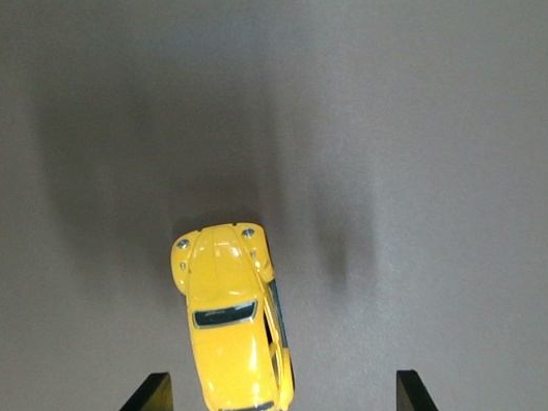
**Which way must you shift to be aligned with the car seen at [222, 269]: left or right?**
left

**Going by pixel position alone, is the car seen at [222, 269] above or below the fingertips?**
above

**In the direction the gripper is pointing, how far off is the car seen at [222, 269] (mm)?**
10

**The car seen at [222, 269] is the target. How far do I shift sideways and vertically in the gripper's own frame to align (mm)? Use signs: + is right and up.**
-27, 43

